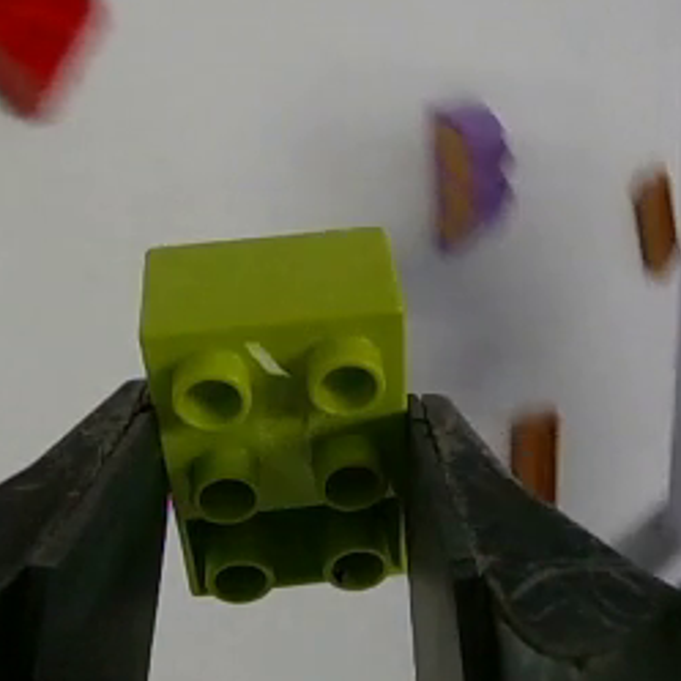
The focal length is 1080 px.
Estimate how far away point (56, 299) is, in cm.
30.1
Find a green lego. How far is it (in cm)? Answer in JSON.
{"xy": [272, 337], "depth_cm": 12.8}
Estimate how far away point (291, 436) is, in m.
0.14
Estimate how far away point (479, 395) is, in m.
0.52
